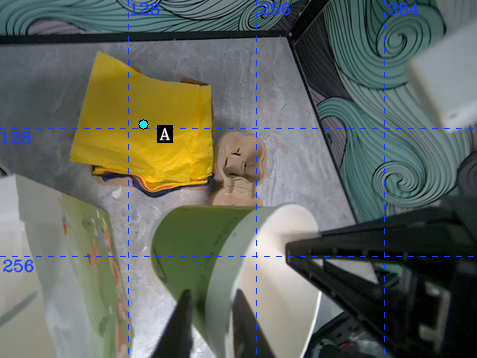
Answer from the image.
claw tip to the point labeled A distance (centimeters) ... 34.6
